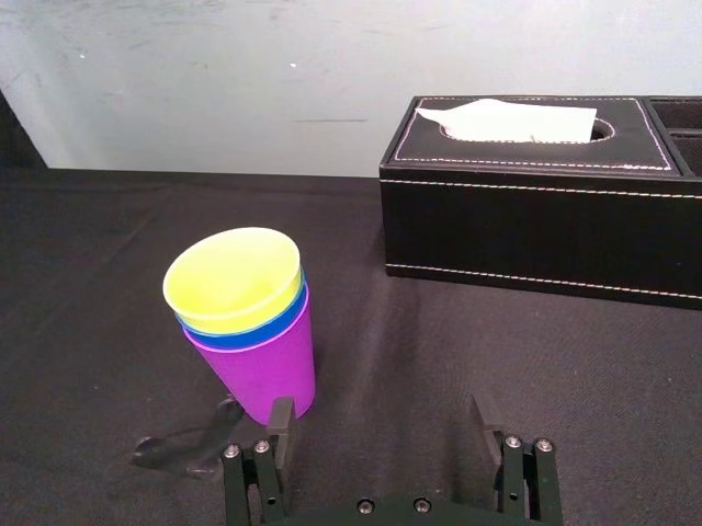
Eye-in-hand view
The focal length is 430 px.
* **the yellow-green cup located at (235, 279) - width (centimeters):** 6.0
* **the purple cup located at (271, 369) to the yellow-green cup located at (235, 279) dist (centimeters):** 5.5
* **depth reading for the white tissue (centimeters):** 29.9
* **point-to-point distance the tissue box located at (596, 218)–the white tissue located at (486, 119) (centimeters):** 10.0
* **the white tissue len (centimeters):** 10.8
